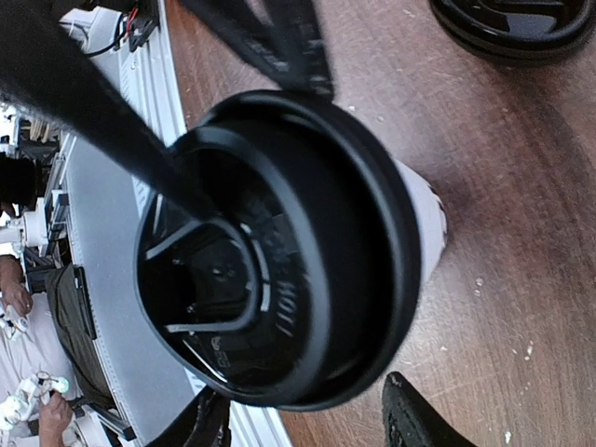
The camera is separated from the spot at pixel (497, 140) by 134 mm.
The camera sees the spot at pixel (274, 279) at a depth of 63 mm.
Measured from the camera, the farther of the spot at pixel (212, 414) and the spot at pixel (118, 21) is the spot at pixel (118, 21).
